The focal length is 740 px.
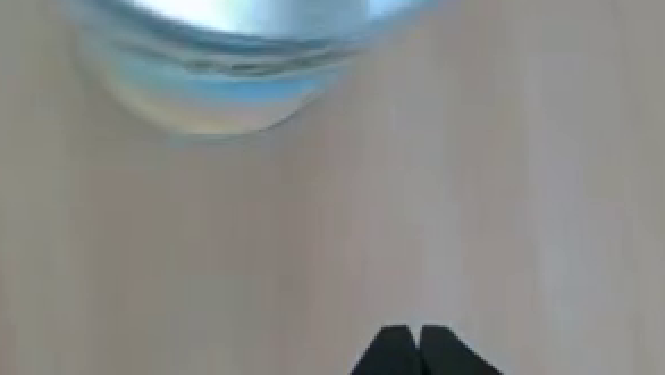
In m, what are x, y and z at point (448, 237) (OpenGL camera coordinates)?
(0.029, -0.013, -0.186)

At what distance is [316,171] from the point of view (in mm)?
179

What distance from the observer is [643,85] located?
0.201 meters

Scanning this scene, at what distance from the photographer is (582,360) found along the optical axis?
192mm

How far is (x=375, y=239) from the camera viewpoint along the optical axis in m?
0.182

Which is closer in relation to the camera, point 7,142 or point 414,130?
point 414,130

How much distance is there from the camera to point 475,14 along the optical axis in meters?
0.191

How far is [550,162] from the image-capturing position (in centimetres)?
19.4

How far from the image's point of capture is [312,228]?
0.584 ft

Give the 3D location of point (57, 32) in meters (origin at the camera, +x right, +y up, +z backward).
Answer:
(-0.115, 0.064, -0.310)

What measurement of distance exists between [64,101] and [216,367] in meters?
0.130

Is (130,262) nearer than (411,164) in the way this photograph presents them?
No

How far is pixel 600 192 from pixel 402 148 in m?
0.056

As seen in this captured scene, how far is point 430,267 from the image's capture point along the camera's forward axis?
7.26 inches

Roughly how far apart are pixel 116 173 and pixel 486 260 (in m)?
0.182

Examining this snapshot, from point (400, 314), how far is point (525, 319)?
0.034m

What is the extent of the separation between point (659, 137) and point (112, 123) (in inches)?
8.43

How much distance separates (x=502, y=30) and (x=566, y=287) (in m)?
0.069

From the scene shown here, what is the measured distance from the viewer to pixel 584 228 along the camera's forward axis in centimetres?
19.5

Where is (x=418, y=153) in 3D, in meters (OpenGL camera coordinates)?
(0.022, 0.008, -0.186)
